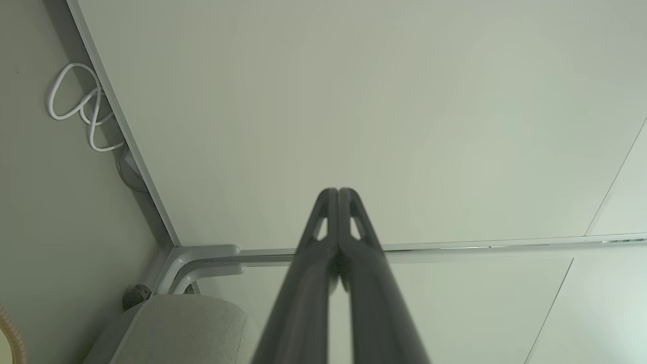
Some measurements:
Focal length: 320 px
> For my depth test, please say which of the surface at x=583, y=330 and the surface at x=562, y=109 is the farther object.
the surface at x=583, y=330
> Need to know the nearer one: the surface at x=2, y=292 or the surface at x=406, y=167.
the surface at x=2, y=292
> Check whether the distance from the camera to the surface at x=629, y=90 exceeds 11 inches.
yes
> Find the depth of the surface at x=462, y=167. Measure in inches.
29.6 inches
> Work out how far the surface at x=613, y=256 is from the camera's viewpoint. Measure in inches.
33.8 inches
